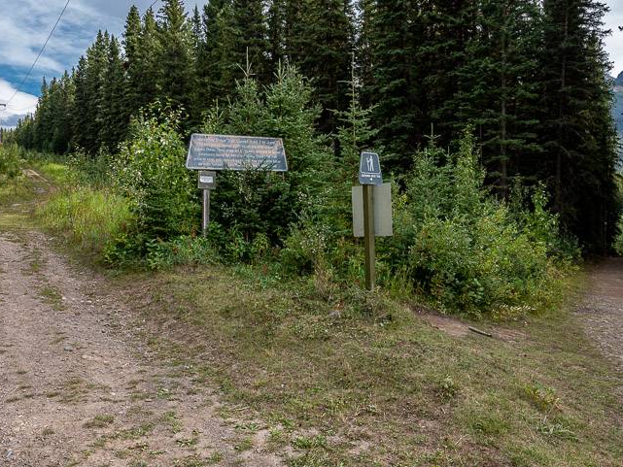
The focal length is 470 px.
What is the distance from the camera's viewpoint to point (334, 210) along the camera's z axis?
33.8ft

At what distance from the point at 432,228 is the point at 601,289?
9880mm

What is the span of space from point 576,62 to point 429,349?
23.0 metres

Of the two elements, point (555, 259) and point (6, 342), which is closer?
point (6, 342)

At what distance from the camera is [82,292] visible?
9.27 metres

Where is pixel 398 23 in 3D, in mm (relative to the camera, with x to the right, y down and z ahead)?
(4102, -9805, 21875)

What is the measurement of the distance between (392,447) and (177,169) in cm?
954

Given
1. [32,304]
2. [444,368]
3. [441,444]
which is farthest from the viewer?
[32,304]

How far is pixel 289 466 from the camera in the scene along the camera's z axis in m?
3.58

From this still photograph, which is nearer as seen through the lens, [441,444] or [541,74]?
[441,444]

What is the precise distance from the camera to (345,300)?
293 inches

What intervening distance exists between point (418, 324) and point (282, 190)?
5.13m

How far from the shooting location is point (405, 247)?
9969 millimetres

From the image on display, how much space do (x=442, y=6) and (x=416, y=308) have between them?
1800 centimetres

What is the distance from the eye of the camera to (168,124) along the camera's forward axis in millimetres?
12643

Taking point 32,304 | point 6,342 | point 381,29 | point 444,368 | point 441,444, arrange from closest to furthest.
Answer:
1. point 441,444
2. point 444,368
3. point 6,342
4. point 32,304
5. point 381,29

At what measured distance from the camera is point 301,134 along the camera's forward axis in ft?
39.1

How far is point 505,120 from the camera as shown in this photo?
2011cm

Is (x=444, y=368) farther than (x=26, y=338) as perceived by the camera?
No

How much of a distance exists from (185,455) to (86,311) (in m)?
5.25

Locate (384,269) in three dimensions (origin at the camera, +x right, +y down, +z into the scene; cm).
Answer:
(147, 72, 942)

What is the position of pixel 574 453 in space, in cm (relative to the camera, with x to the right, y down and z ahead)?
(230, 192, 401)

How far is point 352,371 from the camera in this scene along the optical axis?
5.35 meters
